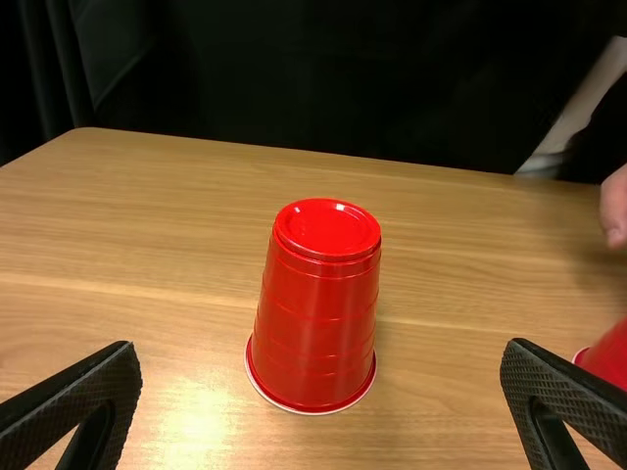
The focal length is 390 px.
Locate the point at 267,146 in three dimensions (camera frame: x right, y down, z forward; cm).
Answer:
(-8.5, -15.1, 66.8)

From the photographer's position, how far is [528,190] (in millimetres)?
570

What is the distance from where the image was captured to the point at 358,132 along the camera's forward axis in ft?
2.095

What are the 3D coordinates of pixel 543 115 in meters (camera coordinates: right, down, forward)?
(0.351, -0.183, 0.588)

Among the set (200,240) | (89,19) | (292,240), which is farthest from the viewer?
(89,19)

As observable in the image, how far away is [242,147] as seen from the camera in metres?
0.602

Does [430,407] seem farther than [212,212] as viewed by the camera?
No

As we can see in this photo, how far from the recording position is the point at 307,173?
541mm

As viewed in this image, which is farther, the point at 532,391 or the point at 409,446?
the point at 409,446

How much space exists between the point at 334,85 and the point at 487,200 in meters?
0.291

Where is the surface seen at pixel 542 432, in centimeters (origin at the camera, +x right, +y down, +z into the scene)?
(4.1, 3.6, 6.8)

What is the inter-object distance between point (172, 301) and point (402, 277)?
20.7cm

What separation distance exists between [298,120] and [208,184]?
226 mm

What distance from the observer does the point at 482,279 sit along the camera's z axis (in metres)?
0.378

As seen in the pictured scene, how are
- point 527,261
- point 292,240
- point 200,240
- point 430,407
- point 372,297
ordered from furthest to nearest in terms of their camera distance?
1. point 527,261
2. point 200,240
3. point 430,407
4. point 372,297
5. point 292,240

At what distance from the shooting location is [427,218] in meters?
0.468

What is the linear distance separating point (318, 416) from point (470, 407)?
0.104 m

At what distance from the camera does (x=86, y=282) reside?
320 mm

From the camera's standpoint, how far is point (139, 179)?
48.0cm

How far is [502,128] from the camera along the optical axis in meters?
0.606

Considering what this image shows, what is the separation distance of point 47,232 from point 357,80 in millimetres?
463

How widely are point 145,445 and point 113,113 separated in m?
0.616

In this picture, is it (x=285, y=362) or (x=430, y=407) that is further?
(x=430, y=407)
